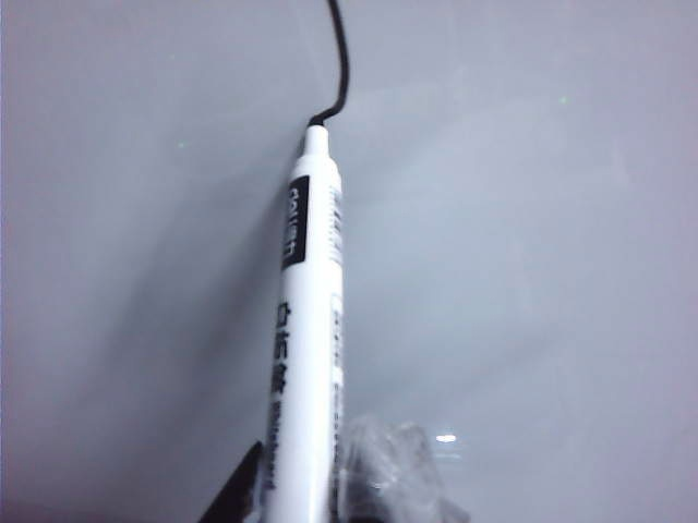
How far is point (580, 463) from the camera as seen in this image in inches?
8.93

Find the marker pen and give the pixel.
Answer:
[305, 326]

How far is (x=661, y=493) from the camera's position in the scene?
23.1 cm
